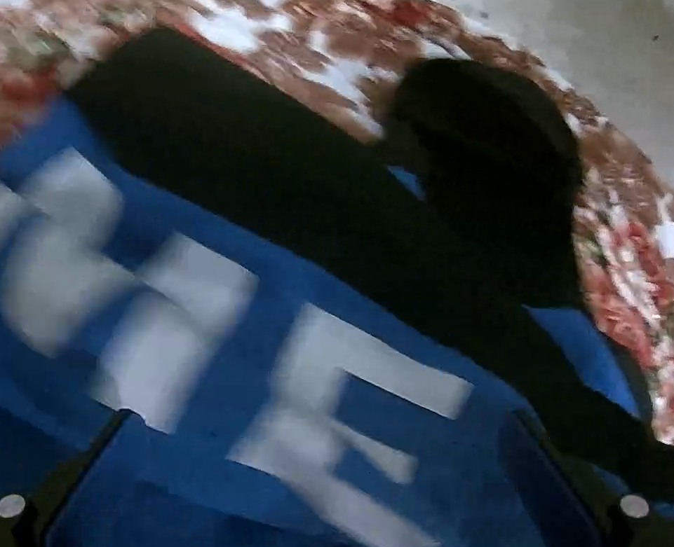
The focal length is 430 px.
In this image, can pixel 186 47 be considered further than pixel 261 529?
Yes

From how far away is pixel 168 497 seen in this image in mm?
130

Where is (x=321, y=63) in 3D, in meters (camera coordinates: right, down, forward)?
(-0.015, -0.216, 0.404)

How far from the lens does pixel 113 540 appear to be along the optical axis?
110mm

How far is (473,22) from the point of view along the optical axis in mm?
580

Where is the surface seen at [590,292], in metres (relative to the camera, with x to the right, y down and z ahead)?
(0.286, 0.018, 0.426)

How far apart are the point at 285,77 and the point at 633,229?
1.758 ft

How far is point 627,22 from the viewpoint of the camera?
493 millimetres

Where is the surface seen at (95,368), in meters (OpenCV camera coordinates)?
(-0.081, 0.031, 0.125)

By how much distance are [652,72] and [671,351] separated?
1.503 feet

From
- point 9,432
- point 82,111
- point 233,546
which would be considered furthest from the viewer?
point 82,111

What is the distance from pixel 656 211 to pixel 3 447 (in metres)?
0.814

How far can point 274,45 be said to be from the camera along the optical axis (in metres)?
0.383

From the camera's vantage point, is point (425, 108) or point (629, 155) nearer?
point (425, 108)

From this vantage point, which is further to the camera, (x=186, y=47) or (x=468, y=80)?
(x=468, y=80)

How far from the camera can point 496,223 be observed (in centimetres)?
29.4

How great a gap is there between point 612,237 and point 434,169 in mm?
377

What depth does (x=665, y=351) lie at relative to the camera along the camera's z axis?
457mm

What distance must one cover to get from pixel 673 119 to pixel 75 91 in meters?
0.837

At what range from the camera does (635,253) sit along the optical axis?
1.707ft

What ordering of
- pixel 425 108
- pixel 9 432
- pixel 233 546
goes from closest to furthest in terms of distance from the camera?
pixel 9 432
pixel 233 546
pixel 425 108

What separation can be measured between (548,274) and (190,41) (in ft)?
0.920

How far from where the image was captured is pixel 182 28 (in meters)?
0.333
